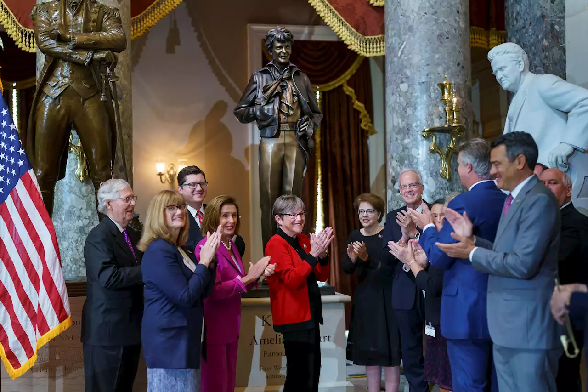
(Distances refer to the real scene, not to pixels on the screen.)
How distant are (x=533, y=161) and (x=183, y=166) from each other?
6815 mm

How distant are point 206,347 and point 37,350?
1.19m

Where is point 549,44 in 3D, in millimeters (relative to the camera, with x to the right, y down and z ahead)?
(2625, -1559, 6996)

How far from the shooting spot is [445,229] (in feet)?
10.9

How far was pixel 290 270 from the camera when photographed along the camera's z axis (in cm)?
421

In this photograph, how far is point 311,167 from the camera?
979cm

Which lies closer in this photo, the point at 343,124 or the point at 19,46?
the point at 19,46

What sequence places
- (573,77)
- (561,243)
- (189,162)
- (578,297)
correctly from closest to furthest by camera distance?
(578,297) → (561,243) → (573,77) → (189,162)

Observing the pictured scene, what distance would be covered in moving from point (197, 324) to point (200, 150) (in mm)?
6095

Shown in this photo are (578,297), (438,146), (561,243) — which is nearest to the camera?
(578,297)

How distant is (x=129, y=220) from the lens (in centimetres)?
398

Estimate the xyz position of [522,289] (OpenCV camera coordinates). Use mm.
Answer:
(970, 395, 2883)

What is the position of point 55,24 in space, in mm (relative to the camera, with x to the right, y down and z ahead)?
(-1701, -1224, 4848)

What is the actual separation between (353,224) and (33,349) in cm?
647

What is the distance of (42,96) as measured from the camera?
487 cm

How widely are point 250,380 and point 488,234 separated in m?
2.59

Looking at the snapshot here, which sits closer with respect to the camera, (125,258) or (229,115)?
(125,258)

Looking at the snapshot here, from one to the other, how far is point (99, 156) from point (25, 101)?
4.77m

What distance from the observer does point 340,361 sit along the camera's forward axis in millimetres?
5305

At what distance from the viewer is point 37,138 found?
15.9 feet

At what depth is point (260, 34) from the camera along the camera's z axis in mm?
9562

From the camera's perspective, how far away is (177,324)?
3.35m

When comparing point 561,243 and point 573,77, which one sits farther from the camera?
point 573,77
